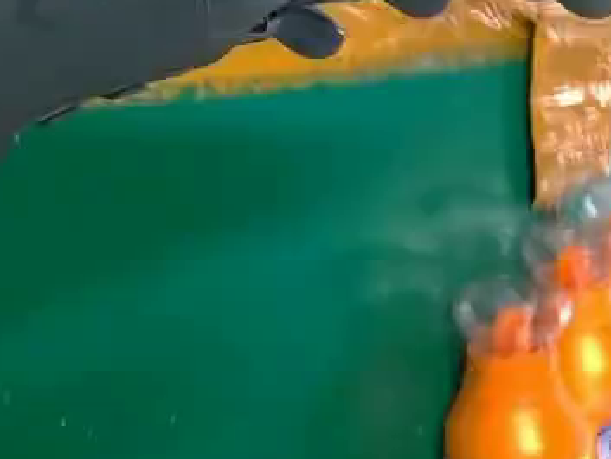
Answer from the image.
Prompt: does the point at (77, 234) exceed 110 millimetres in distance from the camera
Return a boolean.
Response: true

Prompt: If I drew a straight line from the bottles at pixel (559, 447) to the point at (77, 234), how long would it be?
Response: They're about 277 millimetres apart.

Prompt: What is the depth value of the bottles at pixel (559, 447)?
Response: It's roughly 388 millimetres from the lens.

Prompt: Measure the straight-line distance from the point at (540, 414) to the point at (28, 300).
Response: 265 millimetres

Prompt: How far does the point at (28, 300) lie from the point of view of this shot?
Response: That's 236 millimetres.

